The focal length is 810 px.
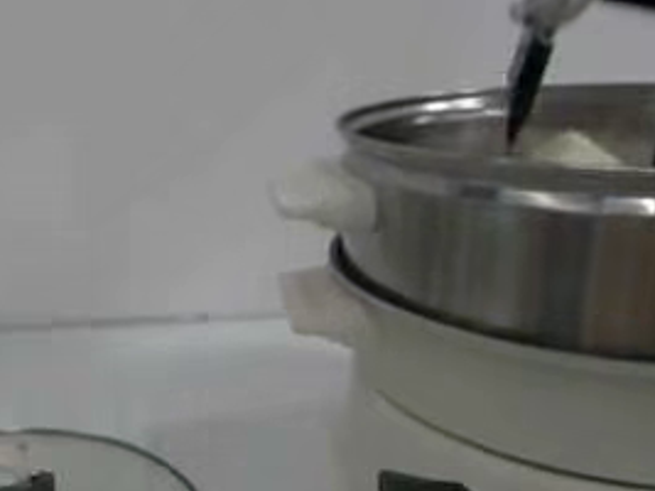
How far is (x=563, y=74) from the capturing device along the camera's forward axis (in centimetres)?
75.7

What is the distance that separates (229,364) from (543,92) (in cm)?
31.2

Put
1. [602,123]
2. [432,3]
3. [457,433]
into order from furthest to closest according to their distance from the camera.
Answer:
[432,3] → [602,123] → [457,433]

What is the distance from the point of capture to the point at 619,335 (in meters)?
0.322

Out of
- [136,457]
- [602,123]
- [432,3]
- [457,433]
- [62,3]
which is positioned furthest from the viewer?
[432,3]

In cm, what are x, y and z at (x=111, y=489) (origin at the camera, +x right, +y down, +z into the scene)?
(-13.2, 15.0, 47.5)

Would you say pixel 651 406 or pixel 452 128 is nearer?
pixel 651 406

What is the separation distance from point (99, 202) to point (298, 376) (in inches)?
9.45

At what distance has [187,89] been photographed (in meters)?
0.698

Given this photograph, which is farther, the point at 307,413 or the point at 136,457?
the point at 307,413

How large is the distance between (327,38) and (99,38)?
19.4cm

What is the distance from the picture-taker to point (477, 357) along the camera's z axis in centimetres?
35.0

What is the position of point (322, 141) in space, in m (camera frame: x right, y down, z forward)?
(-0.007, -0.092, 0.735)

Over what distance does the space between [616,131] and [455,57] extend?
21.4 cm

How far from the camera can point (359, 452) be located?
17.86 inches

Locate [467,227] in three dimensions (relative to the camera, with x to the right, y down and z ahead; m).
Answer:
(0.054, -0.007, 0.341)

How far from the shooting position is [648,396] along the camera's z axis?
1.075 ft

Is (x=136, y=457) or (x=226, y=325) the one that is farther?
(x=226, y=325)

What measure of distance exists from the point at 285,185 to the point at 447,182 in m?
0.096

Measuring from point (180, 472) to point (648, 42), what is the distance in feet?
1.798

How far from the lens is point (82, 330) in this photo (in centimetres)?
72.8

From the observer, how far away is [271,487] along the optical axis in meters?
0.497

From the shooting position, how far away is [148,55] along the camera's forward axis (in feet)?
2.243
